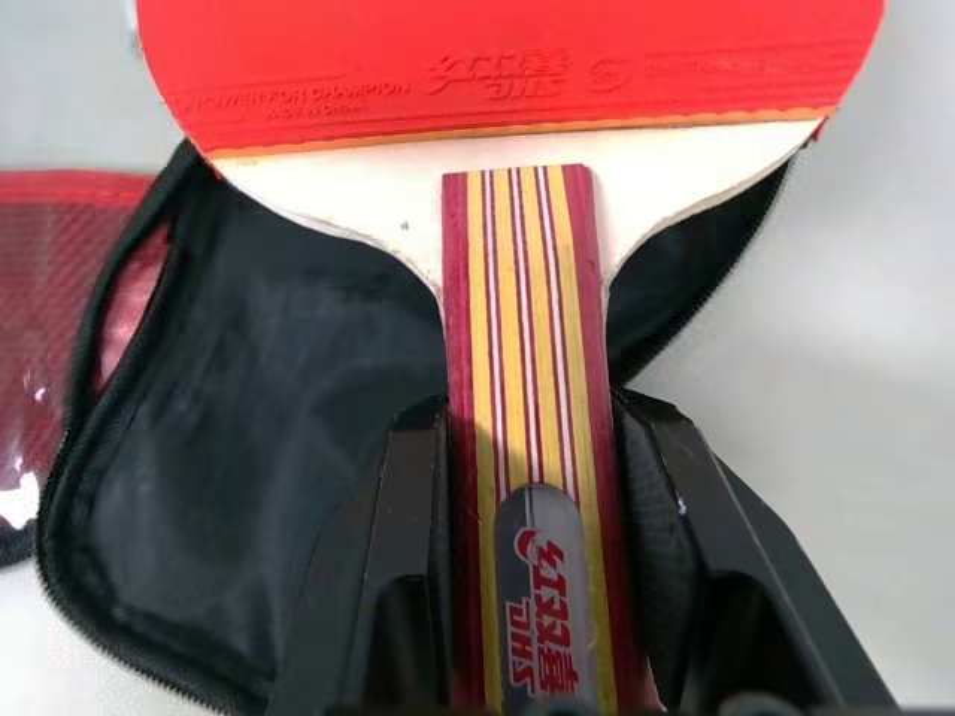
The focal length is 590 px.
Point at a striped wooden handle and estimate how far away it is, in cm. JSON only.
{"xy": [542, 582], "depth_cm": 7.1}
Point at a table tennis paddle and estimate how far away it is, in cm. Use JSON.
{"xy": [373, 120], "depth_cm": 10.8}
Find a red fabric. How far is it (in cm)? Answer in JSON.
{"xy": [64, 220], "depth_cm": 19.4}
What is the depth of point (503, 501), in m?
0.08
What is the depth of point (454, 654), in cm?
7.5
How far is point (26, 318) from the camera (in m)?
0.19
